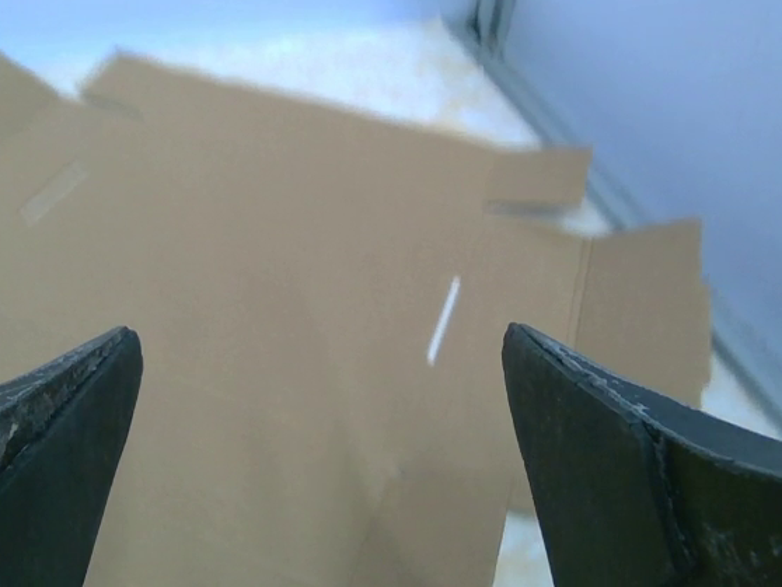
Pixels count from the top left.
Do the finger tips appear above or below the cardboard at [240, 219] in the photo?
Below.
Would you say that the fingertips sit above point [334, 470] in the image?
Yes.
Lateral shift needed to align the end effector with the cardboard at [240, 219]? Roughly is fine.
6 centimeters left.
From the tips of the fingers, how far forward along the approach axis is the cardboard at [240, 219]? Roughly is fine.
18 centimeters.
